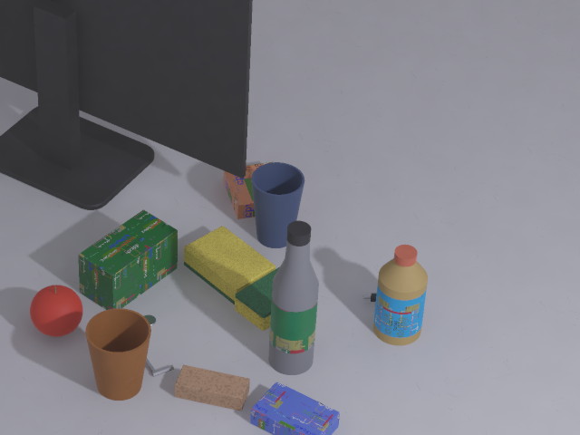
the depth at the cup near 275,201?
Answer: 2.64 metres
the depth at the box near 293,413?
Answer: 2.42 metres
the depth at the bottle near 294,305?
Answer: 2.43 metres
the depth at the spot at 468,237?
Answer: 2.74 metres
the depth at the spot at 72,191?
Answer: 2.77 metres
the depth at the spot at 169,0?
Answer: 2.54 metres
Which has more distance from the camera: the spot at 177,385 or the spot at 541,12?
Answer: the spot at 541,12
